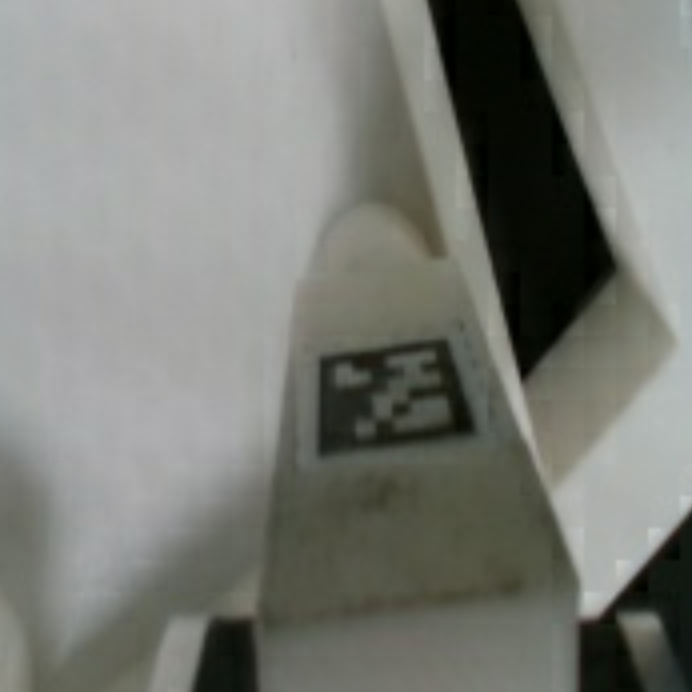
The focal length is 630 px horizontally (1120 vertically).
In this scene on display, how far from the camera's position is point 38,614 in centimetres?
14.7

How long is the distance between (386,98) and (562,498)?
5.8 centimetres

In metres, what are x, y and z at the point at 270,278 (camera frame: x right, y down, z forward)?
(-0.016, -0.008, 0.133)

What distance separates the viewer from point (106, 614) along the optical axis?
14.7 cm

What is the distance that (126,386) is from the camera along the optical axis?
0.467 feet

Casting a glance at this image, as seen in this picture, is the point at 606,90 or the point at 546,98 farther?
the point at 546,98

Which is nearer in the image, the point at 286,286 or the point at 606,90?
the point at 606,90

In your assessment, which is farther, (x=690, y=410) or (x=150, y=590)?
(x=150, y=590)

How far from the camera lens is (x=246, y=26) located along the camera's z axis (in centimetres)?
12.5

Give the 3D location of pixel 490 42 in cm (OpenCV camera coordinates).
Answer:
(3.1, -3.7, 13.5)

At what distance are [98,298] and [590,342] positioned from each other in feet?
0.35

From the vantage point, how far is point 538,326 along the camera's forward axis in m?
0.15

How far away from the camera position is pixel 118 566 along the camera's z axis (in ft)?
0.48

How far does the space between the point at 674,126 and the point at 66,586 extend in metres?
0.14

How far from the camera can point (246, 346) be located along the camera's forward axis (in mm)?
135

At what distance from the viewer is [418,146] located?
0.427 feet

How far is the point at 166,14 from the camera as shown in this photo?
0.12m

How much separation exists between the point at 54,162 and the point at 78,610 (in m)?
0.06

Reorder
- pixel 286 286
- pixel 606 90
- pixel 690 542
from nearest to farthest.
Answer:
pixel 606 90, pixel 286 286, pixel 690 542

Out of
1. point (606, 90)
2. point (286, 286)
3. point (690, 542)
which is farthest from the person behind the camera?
point (690, 542)

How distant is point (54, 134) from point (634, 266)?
0.388 feet

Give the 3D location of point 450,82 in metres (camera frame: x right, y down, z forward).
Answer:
(0.023, -0.032, 0.137)

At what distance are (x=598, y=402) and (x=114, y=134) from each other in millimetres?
103
